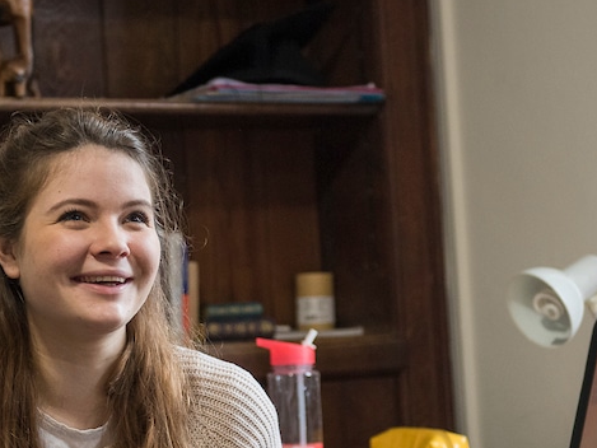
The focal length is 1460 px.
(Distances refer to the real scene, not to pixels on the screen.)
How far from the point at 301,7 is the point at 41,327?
1638mm

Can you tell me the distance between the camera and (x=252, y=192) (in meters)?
3.07

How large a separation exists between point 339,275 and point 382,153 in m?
0.30

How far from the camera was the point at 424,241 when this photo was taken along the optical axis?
296 cm

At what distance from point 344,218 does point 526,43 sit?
546 mm

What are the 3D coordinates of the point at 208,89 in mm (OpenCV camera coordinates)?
(-169, -250, 2756)

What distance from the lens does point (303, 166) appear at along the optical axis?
10.3 ft

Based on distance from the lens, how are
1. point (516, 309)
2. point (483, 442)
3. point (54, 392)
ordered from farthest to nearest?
point (483, 442) → point (516, 309) → point (54, 392)

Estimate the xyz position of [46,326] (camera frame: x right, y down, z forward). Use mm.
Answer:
(-290, 118, 1673)

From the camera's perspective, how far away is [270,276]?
3084 millimetres

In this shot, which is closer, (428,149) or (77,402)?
(77,402)

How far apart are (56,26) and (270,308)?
28.5 inches

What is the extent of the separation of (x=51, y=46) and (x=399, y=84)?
70 cm

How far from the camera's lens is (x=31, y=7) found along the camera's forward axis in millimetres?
2769

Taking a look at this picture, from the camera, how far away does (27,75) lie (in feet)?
8.85

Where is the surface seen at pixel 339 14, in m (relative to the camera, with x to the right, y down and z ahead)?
(0.08, -0.44, 3.10)

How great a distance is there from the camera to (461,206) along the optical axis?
2.97 metres

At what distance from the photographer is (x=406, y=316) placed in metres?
2.92

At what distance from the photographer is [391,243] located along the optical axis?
2.93 metres

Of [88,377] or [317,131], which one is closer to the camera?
[88,377]

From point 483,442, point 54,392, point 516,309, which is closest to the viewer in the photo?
point 54,392

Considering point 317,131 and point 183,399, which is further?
point 317,131

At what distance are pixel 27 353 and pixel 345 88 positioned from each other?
1.34 metres
